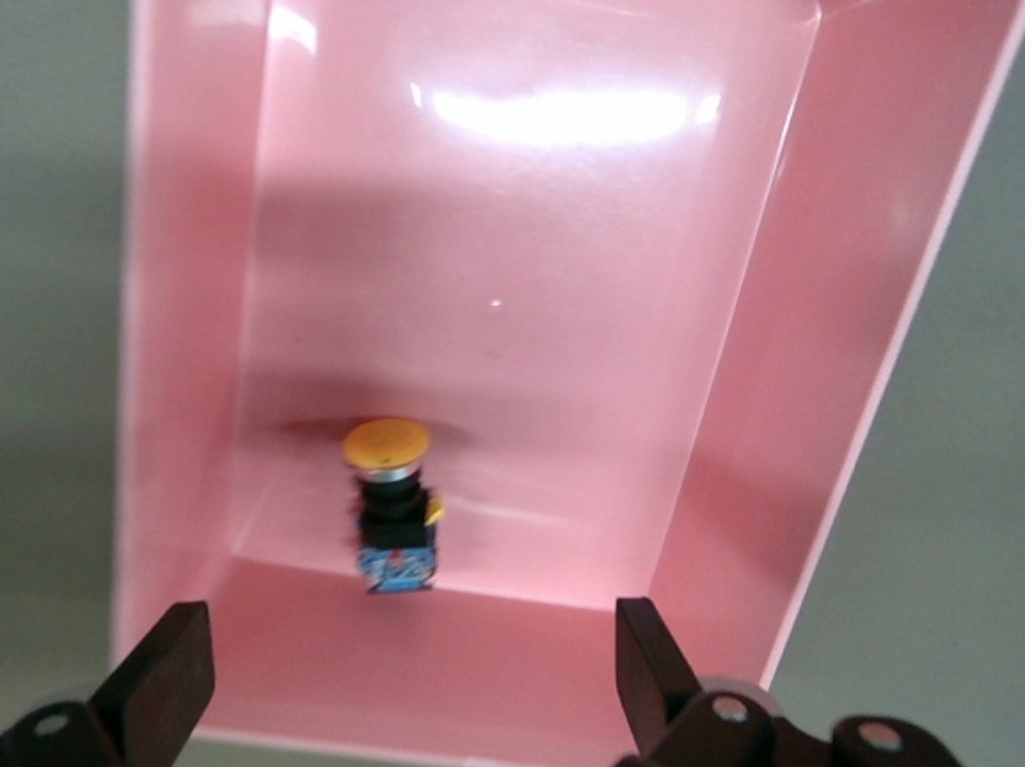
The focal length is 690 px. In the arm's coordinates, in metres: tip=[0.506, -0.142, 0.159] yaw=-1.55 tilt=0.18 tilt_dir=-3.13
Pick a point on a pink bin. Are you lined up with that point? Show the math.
Pink bin: pixel (588, 205)
Where the gripper would land: (434, 388)
Gap right in the picture ~ 0.069 m
Gap up in the picture ~ 0.083 m
Picture right, in the arm's axes = (cos(yaw), sin(yaw)) = (cos(-1.55), sin(-1.55)) = (0.021, -1.000)
Picture up, in the arm's axes = (-sin(yaw), cos(yaw)) = (1.000, 0.021)
Move = gap right * picture right + gap up * picture up = 0.069 * (0.021, -1.000) + 0.083 * (1.000, 0.021) = (0.084, -0.067) m
Target = tip + move = (0.506, -0.142) + (0.084, -0.067) = (0.590, -0.209) m
Length of the move = sqrt(0.084**2 + (-0.067)**2) = 0.107 m
Lined up (within 0.02 m)? 0.107 >= 0.02, so no
